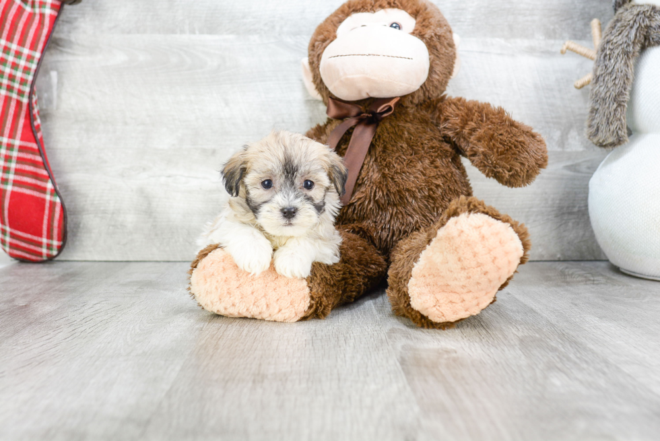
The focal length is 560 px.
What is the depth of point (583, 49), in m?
0.68
